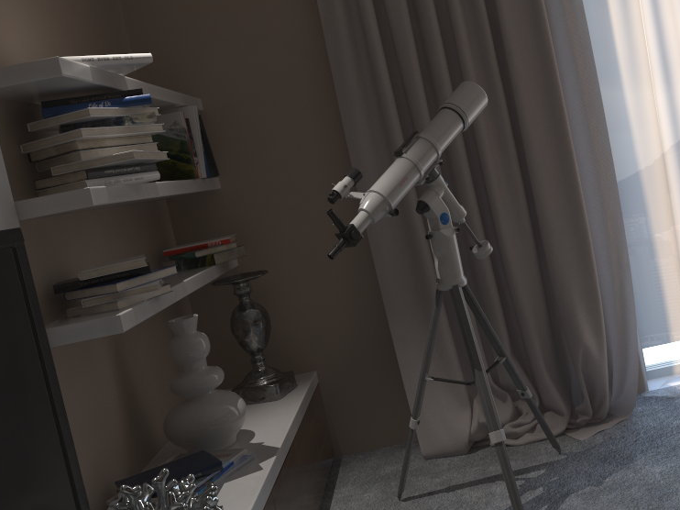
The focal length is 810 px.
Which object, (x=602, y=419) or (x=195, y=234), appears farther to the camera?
(x=195, y=234)

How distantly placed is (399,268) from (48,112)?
1.50m

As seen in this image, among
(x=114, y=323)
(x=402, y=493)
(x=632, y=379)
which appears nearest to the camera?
(x=114, y=323)

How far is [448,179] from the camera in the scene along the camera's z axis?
10.7 feet

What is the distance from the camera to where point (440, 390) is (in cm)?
324

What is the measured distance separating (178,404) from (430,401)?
1.03 metres

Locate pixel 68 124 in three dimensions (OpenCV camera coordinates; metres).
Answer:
(-0.72, -0.35, 2.28)

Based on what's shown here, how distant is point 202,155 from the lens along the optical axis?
315 centimetres

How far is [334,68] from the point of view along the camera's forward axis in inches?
128

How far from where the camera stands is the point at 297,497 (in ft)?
8.73

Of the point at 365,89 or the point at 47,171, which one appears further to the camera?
the point at 365,89

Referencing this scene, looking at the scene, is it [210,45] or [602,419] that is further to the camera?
[210,45]

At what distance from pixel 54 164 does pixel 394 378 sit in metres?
1.69

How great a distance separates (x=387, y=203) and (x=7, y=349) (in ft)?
3.83

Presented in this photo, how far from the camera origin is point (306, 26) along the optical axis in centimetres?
332

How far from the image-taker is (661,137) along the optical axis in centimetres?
321

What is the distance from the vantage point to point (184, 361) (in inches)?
105

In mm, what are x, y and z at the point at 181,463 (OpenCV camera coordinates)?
(-449, 600, 2445)

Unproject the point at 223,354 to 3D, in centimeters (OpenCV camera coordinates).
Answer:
(-48, 41, 351)

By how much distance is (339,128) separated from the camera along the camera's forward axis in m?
3.36

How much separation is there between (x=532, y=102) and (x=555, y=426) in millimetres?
1288

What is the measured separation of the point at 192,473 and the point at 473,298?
103 centimetres

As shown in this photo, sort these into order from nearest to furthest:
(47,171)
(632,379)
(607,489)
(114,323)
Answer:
(114,323), (47,171), (607,489), (632,379)
